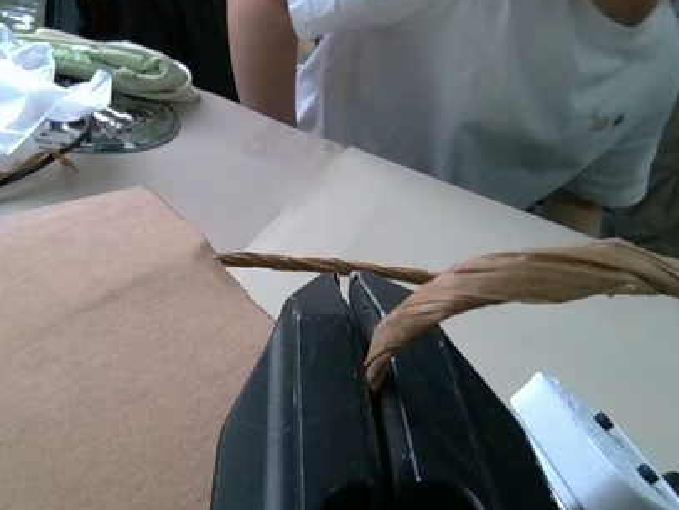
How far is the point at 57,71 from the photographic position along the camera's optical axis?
0.583 metres

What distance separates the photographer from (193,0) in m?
0.884

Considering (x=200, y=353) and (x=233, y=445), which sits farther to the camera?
(x=200, y=353)

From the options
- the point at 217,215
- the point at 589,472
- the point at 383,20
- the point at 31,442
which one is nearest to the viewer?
the point at 31,442

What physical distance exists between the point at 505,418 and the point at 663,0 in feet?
2.600

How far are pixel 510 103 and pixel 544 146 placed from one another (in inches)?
3.04

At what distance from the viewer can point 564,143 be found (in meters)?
0.793

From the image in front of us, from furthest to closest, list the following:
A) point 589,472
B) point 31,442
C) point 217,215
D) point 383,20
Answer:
point 383,20 → point 217,215 → point 589,472 → point 31,442

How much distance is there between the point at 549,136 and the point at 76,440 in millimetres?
753

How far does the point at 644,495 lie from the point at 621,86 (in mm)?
689

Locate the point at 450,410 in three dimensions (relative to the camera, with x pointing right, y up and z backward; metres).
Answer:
(0.011, -0.015, -0.064)

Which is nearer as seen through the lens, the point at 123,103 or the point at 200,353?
the point at 200,353

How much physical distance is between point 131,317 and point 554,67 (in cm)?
69.8

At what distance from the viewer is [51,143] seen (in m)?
0.492

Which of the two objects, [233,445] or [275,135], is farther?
[275,135]

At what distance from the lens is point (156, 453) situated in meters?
0.107

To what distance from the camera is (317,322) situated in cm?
7.3

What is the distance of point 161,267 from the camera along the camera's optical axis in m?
0.144

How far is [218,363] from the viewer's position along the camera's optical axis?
0.399 ft

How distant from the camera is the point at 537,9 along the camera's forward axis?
0.703 metres

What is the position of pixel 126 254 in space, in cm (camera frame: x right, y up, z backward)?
(-4.9, 0.0, -14.7)

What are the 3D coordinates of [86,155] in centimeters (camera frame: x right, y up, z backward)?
(-20.1, 7.9, -51.1)

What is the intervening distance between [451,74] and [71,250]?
65.0 cm
